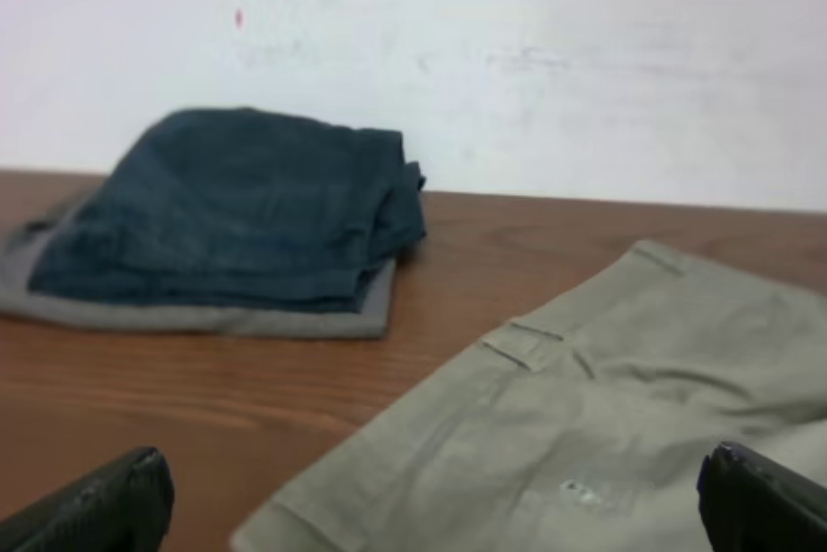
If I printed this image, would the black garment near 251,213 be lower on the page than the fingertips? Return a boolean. false
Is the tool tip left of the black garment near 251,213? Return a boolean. false
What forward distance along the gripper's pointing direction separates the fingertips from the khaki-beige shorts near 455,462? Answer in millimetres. roughly 148 millimetres
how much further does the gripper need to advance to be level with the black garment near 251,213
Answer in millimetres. roughly 350 millimetres
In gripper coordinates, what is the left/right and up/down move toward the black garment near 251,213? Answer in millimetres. left by 148 millimetres; down by 79 millimetres
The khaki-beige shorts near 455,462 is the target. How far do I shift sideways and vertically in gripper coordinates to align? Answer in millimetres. right by 10 millimetres; down by 143 millimetres
